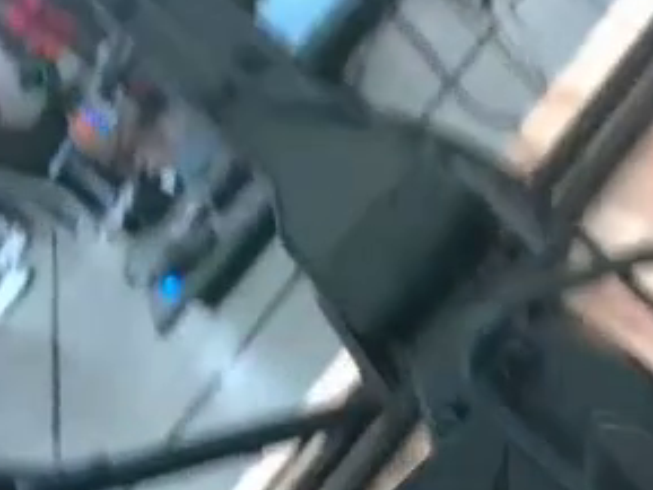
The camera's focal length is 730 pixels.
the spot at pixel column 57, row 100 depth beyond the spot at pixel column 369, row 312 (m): 3.60
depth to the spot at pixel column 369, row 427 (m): 0.65
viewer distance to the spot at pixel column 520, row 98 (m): 2.48
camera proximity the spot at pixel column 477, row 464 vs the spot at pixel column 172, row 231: spot at pixel column 477, row 464
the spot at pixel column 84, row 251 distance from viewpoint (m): 5.22
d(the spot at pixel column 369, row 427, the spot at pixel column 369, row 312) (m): 0.42
